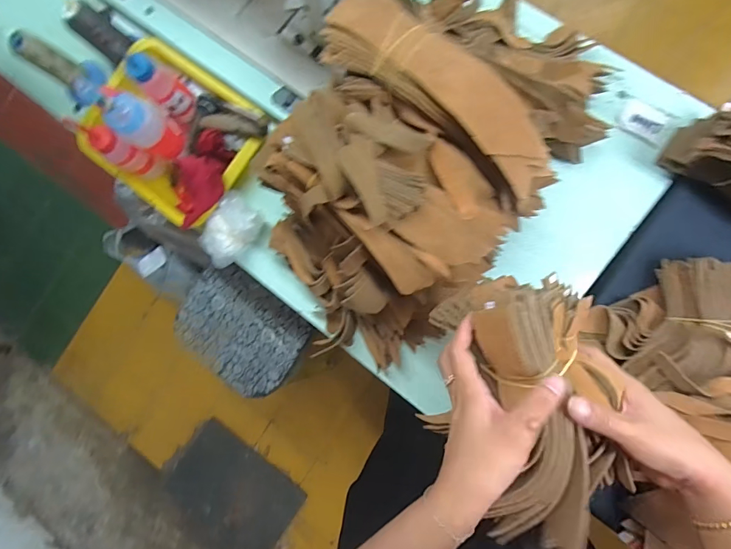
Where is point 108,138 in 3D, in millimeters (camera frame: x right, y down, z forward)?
(-329, -174, 506)

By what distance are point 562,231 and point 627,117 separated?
0.166 meters

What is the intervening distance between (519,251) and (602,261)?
0.101m

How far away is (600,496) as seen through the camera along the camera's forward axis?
49.6 cm

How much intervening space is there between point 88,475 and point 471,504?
1666 mm

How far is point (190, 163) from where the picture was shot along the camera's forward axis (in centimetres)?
52.6

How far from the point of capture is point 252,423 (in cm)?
132.4

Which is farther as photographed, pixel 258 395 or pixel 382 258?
pixel 258 395

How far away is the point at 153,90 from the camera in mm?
534

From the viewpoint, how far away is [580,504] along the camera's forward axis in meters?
0.332

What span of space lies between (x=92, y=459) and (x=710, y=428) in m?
1.759

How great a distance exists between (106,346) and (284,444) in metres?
0.736

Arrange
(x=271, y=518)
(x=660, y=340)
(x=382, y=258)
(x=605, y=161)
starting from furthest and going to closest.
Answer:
(x=271, y=518) → (x=605, y=161) → (x=660, y=340) → (x=382, y=258)

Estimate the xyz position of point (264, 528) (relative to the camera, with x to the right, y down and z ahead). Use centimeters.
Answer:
(-33.9, 85.0, 132.5)

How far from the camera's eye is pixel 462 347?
32.9 cm

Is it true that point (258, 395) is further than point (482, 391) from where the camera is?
Yes

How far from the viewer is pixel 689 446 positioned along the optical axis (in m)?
0.305

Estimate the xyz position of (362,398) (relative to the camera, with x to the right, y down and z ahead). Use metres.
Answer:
(-0.011, 0.425, 1.352)

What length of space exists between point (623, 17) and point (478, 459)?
1545mm

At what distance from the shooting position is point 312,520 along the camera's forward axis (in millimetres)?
1315

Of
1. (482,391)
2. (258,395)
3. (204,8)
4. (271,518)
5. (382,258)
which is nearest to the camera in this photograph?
(482,391)

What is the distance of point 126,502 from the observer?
1.416 meters

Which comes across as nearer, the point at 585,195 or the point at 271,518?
the point at 585,195
